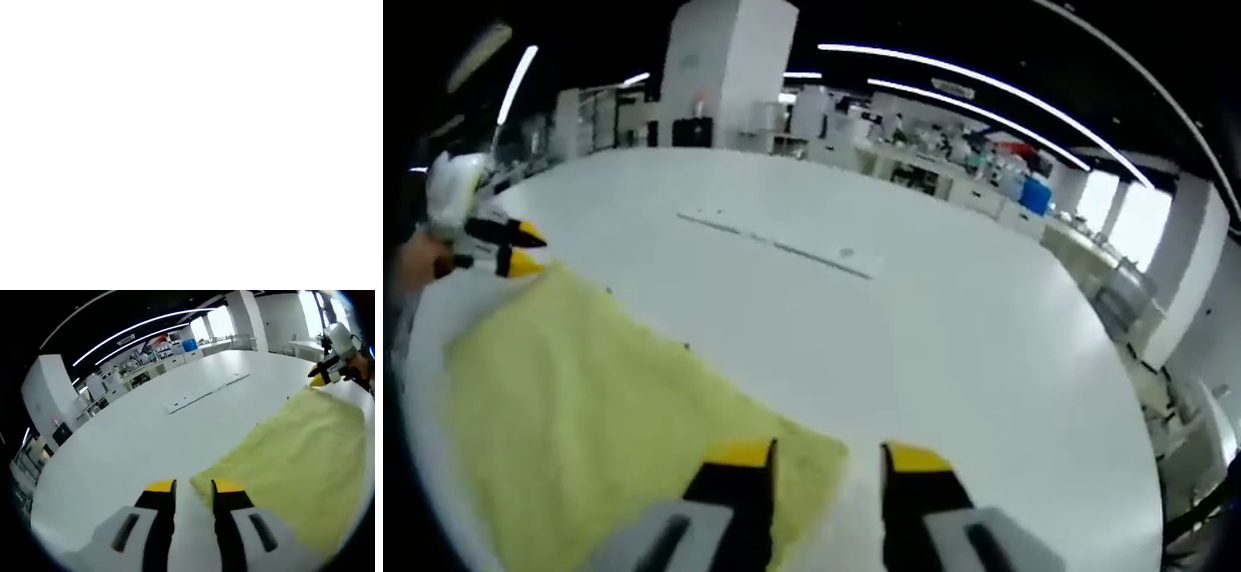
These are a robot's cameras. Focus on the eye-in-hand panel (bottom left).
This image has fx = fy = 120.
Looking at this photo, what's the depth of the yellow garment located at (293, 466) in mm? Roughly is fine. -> About 110 mm from the camera.
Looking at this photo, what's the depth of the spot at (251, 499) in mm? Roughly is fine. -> About 104 mm from the camera.
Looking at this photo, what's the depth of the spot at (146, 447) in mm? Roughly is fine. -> About 236 mm from the camera.
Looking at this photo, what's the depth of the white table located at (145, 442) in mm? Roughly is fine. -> About 248 mm from the camera.
